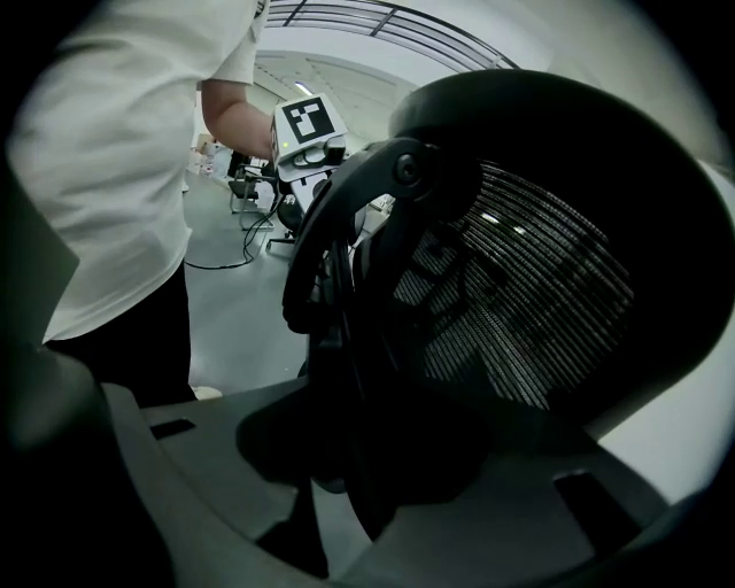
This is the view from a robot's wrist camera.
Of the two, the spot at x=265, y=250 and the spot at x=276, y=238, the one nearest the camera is the spot at x=265, y=250.
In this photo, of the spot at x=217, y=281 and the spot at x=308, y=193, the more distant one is the spot at x=217, y=281.
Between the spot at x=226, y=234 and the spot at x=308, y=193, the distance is 2.1 metres.
